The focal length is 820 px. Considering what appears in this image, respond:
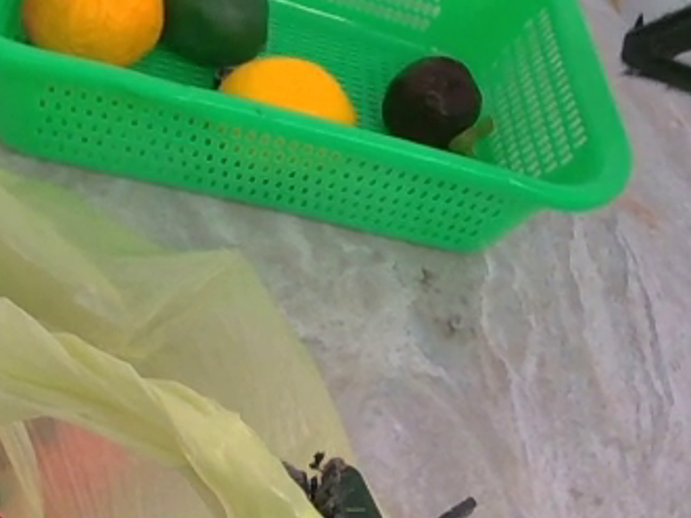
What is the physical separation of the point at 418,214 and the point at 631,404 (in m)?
0.17

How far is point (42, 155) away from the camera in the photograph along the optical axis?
417 millimetres

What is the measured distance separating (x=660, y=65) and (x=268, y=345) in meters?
0.21

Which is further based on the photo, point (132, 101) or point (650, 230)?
point (650, 230)

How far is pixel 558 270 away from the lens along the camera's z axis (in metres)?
0.53

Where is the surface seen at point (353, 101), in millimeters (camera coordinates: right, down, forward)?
(5, -106, 548)

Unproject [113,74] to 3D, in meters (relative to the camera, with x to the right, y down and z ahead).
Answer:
(-0.103, -0.082, 0.357)

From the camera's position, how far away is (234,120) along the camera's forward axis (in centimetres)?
37.3

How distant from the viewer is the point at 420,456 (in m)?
0.41

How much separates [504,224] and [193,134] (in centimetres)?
18.1

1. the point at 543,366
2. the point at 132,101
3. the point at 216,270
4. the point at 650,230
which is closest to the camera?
the point at 216,270

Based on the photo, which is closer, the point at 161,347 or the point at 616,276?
the point at 161,347

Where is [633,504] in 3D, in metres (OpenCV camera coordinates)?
(0.149, 0.127, 0.436)

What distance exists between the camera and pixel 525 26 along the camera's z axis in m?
0.55

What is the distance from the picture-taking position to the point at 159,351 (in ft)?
1.04

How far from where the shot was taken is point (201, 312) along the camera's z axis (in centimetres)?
32.9

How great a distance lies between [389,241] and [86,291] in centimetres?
21.9

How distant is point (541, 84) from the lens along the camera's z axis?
515 mm

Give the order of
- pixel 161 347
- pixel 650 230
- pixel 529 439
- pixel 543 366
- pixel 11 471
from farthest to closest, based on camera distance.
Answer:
pixel 650 230 > pixel 543 366 > pixel 529 439 > pixel 161 347 > pixel 11 471

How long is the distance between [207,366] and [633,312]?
0.31 meters

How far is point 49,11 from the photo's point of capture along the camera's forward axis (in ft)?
1.42

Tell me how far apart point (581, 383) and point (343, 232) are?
0.525 feet

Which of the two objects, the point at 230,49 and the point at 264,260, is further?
the point at 230,49
